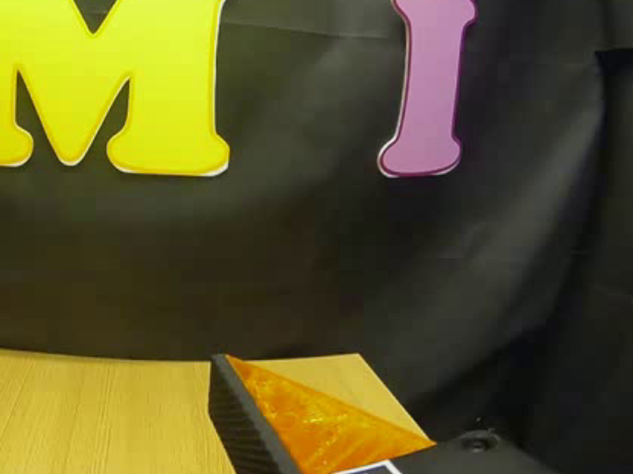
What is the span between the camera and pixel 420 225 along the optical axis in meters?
0.737

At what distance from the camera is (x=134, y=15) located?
490mm

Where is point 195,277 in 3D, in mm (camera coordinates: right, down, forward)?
(-158, 62, 637)

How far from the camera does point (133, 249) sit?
588 millimetres

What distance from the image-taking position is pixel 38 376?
0.573 m

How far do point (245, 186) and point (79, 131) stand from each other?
22.0cm

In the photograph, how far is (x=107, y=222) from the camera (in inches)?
22.03

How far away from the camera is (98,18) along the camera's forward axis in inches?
18.78

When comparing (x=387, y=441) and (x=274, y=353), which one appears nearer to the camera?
(x=387, y=441)

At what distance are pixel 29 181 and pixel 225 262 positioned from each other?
0.282m

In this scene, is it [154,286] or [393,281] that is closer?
[154,286]

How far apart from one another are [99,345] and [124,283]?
13.1 centimetres

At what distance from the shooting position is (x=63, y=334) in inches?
24.38

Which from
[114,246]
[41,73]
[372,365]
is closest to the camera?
[41,73]

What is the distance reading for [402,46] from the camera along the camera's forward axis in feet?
2.083

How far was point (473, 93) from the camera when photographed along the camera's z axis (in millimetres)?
701

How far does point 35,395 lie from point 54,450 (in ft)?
0.369

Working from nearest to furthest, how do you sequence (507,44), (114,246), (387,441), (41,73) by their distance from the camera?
(387,441)
(41,73)
(114,246)
(507,44)

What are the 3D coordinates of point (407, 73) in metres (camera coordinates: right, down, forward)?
(0.142, -0.242, 0.646)

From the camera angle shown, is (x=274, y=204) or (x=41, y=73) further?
(x=274, y=204)

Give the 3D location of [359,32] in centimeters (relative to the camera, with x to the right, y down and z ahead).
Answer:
(7.8, -29.6, 60.7)

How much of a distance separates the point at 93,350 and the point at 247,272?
0.850ft

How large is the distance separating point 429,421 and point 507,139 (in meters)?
0.611
